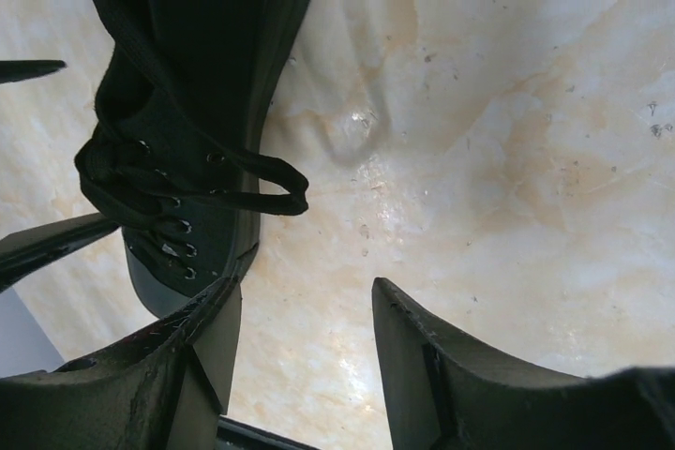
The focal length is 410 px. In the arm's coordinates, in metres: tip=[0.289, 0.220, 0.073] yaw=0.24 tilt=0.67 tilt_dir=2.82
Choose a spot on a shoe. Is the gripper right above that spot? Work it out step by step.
Shoe: pixel (172, 164)
Going straight down, the gripper lands at: (374, 218)
Gap right in the picture ≈ -0.071 m
Gap up in the picture ≈ 0.029 m
Picture right, in the arm's axes = (cos(yaw), sin(yaw)) = (cos(0.24), sin(0.24)) = (0.971, 0.238)
Picture up, in the arm's axes = (-sin(yaw), cos(yaw)) = (-0.238, 0.971)
Move = gap right × picture right + gap up × picture up = -0.071 × (0.971, 0.238) + 0.029 × (-0.238, 0.971) = (-0.076, 0.011) m
Target = tip + move = (0.289, 0.220) + (-0.076, 0.011) = (0.213, 0.231) m
Length of the move = √((-0.076)² + 0.011²) = 0.077 m
Lined up (within 0.02 m)? 0.077 ≥ 0.02, so no
